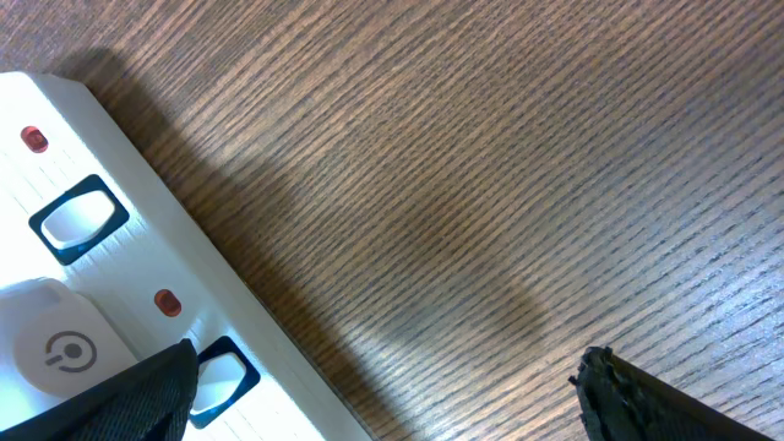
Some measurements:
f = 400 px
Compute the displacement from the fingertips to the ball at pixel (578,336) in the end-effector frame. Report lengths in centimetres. There isn't a ball in this view.
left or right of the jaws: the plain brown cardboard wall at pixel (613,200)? The camera can't see the plain brown cardboard wall from here.
